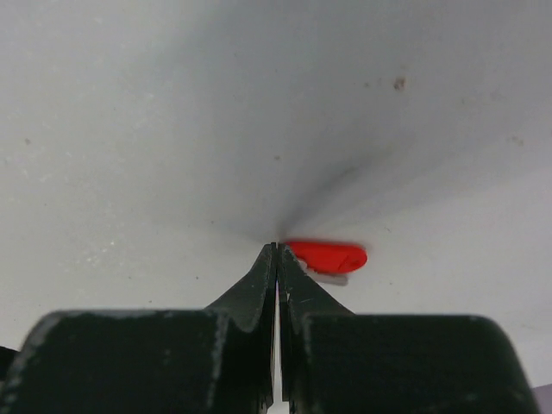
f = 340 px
Prompt: Give me the depth of pixel column 155, row 40. Roughly is fine.
Response: 89 millimeters

Prompt: In terms of distance from the camera, does pixel column 251, row 91 exceed pixel column 390, row 178? Write 1 for yes and 0 for no.
Response: 0

Prompt: Let me know the depth of pixel column 399, row 90. Roughly is fine.
Response: 109 millimeters

Prompt: Is pixel column 381, row 307 nearer to the point the photo was taken from than pixel column 182, row 22? Write 1 for yes and 0 for no.
Response: 0

